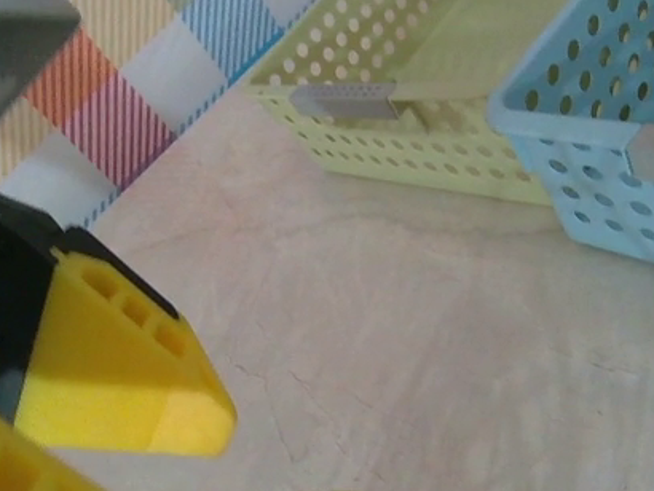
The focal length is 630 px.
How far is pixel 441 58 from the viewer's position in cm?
45.7

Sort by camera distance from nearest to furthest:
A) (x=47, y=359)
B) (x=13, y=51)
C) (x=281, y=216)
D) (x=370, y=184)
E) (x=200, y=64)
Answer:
1. (x=13, y=51)
2. (x=47, y=359)
3. (x=370, y=184)
4. (x=281, y=216)
5. (x=200, y=64)

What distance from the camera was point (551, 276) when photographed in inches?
11.08

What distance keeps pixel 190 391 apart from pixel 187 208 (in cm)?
38.5

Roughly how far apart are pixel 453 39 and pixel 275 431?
0.311 m

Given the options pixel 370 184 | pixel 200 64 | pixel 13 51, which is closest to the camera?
pixel 13 51

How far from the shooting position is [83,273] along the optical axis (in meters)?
0.159

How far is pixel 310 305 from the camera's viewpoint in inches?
14.12

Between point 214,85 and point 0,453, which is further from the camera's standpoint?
point 214,85

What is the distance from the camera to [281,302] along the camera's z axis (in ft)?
1.227

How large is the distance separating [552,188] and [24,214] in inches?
7.75

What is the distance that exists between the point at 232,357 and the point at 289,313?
0.043 meters

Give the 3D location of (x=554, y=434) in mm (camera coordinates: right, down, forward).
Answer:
(85, 71, 232)

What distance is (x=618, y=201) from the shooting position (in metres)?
0.234

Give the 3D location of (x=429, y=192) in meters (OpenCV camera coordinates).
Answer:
(0.059, -0.030, 0.368)

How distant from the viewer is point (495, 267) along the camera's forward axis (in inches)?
11.92

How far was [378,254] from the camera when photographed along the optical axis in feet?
1.166

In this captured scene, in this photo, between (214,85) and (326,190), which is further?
(214,85)

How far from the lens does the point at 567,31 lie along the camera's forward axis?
0.255m

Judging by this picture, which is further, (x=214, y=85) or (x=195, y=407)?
(x=214, y=85)

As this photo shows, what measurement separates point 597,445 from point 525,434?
0.027 metres

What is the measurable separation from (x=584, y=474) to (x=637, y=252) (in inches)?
3.67

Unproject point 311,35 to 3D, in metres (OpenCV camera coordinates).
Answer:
(-0.010, -0.139, 0.427)
